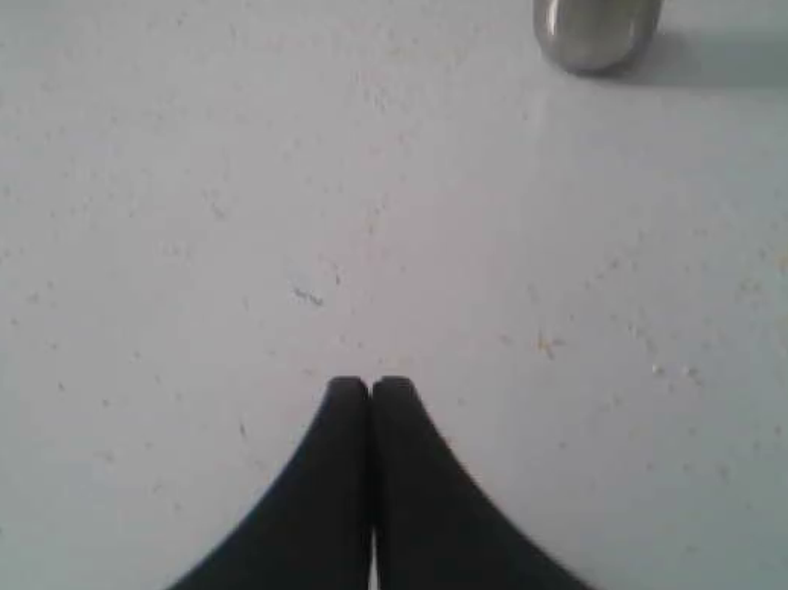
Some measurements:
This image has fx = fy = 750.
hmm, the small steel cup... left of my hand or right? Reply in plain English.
Compared with the jaws, the small steel cup is off to the right.
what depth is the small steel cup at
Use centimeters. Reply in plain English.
The range from the camera to the small steel cup is 42.6 cm.
